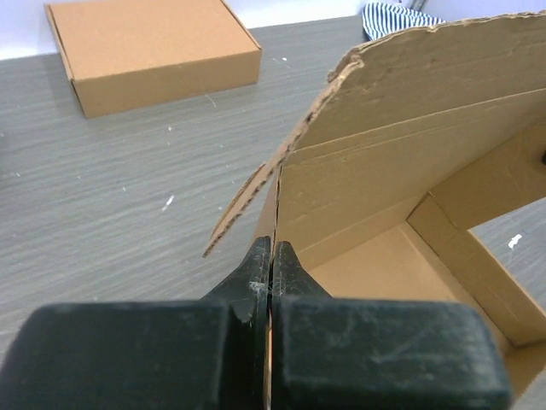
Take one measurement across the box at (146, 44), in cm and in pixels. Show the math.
Real size: about 25.9 cm
Edges: (64, 62), (241, 25)
Size in pixels = sqrt((241 - 64)^2 + (62 - 25)^2) = 181 px
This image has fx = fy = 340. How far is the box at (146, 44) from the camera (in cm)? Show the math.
Depth = focal length * real size / size in pixels = 340 * 25.9 / 181 = 48.7 cm
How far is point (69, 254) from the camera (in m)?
0.341
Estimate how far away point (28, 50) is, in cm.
50.6
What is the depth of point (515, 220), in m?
0.459
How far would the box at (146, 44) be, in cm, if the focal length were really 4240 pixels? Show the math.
Depth = focal length * real size / size in pixels = 4240 * 25.9 / 181 = 606.7 cm
